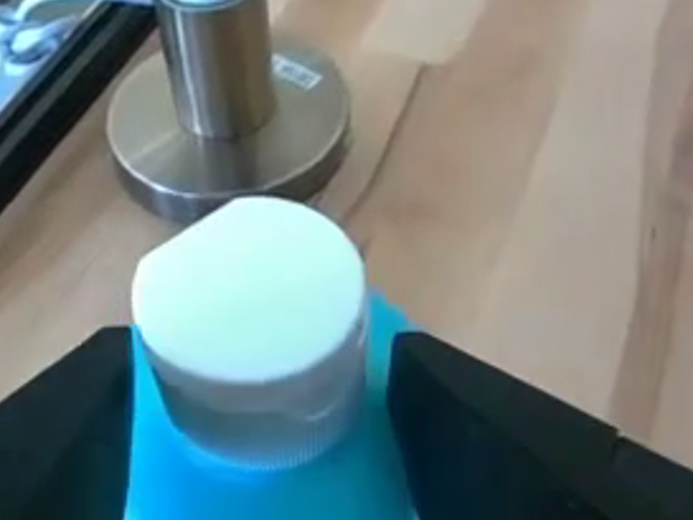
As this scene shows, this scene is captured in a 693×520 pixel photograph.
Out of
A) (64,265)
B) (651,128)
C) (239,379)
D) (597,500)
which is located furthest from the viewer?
(651,128)

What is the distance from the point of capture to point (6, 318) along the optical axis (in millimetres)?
282

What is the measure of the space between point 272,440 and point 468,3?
0.326m

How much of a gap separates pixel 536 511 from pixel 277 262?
4.1 cm

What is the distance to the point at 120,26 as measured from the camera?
14.08 inches

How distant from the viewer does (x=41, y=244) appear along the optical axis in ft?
0.992

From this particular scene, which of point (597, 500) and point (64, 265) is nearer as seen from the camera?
point (597, 500)

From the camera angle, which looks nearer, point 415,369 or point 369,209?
point 415,369

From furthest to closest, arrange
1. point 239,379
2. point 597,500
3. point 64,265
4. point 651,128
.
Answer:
point 651,128 → point 64,265 → point 239,379 → point 597,500

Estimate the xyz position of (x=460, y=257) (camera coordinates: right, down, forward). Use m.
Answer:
(0.038, -0.001, 0.301)

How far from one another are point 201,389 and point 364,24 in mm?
314

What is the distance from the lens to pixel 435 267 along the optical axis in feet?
0.979

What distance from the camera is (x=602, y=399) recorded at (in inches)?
10.60

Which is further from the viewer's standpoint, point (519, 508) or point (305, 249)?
point (305, 249)

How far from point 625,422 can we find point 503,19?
0.195 meters

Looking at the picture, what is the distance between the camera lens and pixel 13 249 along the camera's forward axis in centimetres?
30.1

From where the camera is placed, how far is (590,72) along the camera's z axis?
0.359 meters

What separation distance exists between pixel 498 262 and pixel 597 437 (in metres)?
0.221

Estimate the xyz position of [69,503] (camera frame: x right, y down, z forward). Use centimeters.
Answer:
(-2.5, 2.2, 7.1)

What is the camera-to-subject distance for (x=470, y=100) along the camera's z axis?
0.349 meters

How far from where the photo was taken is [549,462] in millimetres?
75

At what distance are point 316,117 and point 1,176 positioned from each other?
0.420ft

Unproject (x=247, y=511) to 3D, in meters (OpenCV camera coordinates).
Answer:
(-0.013, 0.032, 0.104)
